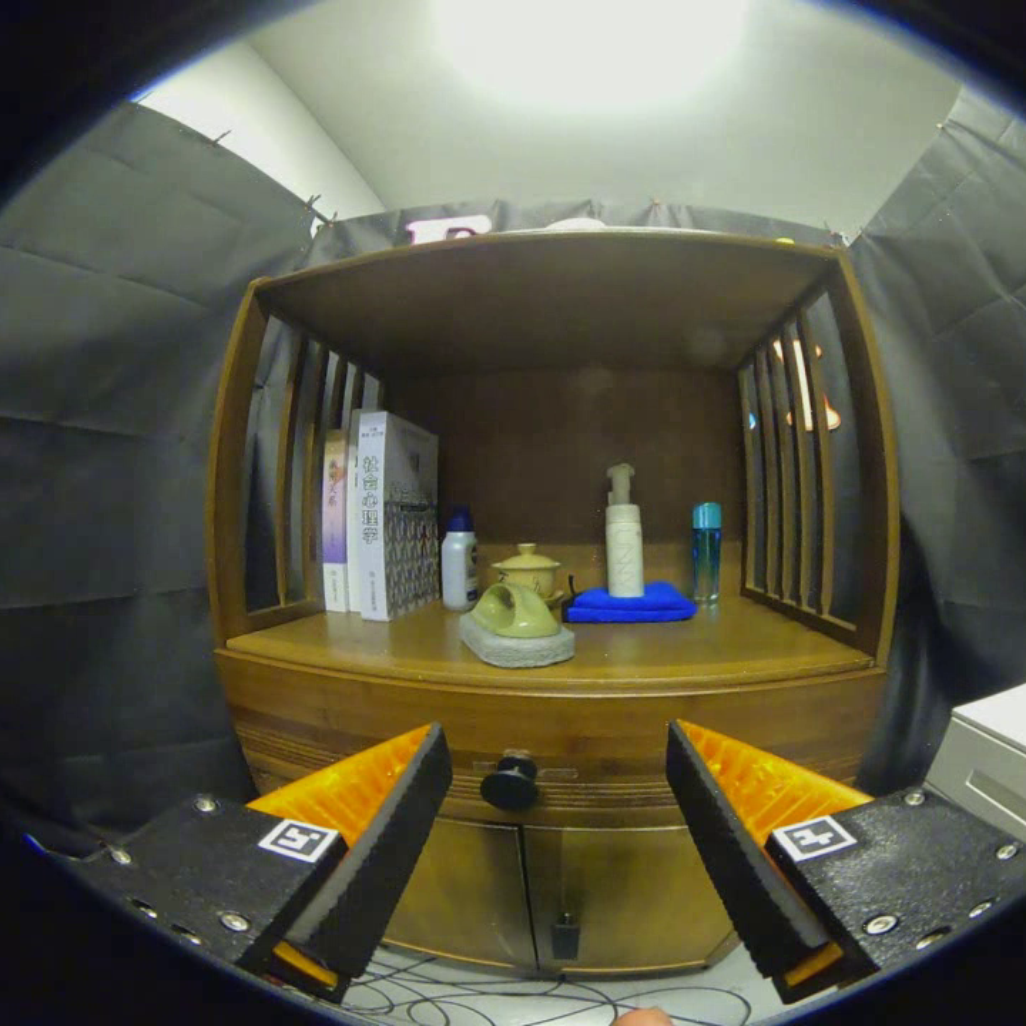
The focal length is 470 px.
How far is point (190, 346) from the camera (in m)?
0.741
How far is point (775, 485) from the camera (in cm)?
50.8
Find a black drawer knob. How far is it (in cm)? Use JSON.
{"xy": [509, 785], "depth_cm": 24.8}
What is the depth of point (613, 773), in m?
0.283
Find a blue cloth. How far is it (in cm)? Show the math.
Location: (661, 607)
Endpoints: (573, 602), (691, 602)
Apparent size = 691 - 573 = 118 px
Actual size ~ 12.6 cm
Depth = focal length * actual size / apparent size = 470 * 12.6 / 118 = 50.2 cm
